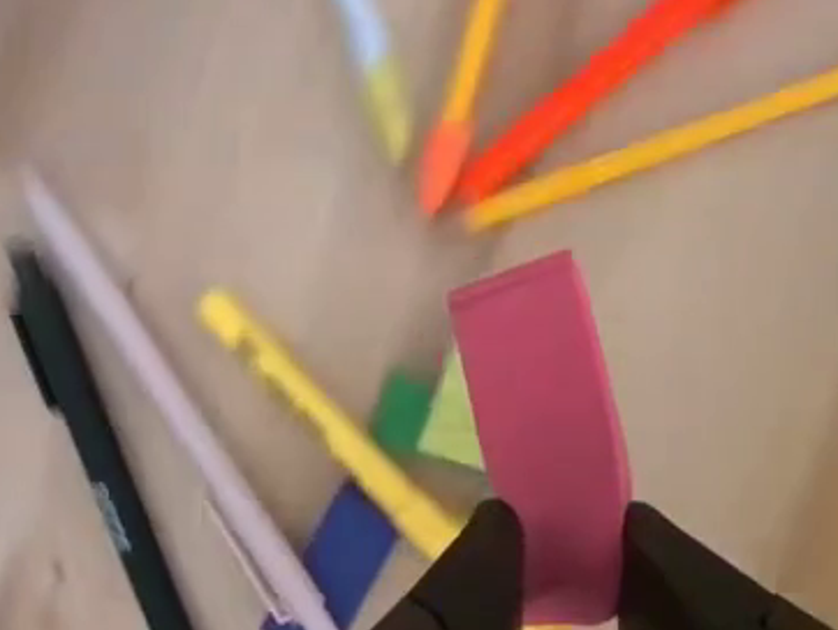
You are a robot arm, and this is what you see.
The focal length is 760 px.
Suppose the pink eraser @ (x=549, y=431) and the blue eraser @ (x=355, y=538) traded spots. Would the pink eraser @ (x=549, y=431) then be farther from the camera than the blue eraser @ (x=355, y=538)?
yes
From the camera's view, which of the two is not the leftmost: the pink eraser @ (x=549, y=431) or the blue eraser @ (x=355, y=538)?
the pink eraser
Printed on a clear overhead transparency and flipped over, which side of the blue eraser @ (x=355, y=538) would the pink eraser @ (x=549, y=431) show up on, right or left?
left
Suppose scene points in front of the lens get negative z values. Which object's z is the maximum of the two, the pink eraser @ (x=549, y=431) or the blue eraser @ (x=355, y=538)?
the pink eraser
